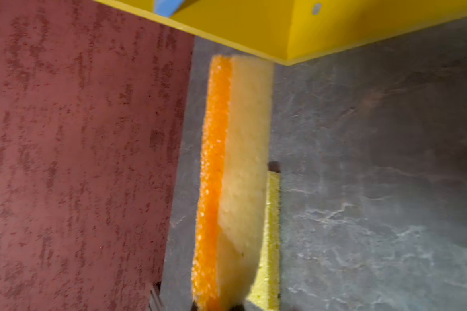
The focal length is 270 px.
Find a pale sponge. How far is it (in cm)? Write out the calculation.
Pixel: (237, 111)
Opposite edges: (200, 190), (265, 195)
Size in pixels = √((265 - 200)² + (195 - 190)²) = 65 px
Physical size ≈ 2.1 cm
Distance = focal length · physical size / size in pixels = 270 · 2.1 / 65 = 8.7 cm
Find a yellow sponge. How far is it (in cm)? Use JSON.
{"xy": [264, 290], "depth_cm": 24.7}
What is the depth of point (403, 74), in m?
0.17
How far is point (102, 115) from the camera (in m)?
0.54
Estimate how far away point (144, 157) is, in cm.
58.1
